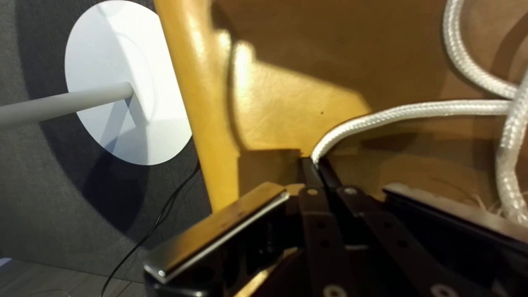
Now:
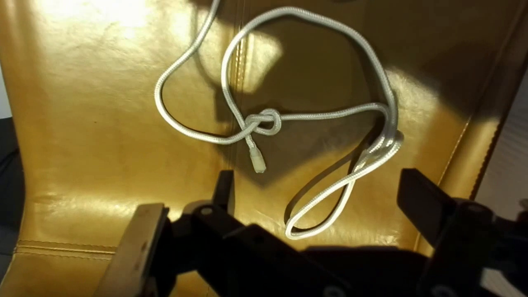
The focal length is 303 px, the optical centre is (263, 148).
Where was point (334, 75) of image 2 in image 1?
out of view
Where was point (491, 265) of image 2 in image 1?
on the gripper
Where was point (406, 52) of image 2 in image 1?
out of view
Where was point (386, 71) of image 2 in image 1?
out of view
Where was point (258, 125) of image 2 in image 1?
out of view
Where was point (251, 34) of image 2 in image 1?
out of view
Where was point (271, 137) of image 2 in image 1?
out of view
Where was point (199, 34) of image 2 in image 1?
out of view
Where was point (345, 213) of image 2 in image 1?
out of view
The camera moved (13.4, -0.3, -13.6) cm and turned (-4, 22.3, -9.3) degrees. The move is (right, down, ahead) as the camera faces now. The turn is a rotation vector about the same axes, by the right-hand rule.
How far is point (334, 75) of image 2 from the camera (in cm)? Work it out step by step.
Same point in image 1: out of view, so can't triangulate
Depth by eye ≈ 26.5 cm
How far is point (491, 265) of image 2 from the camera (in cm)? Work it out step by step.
Same point in image 1: it moves with the camera, so can't triangulate
Depth by eye ≈ 11.5 cm
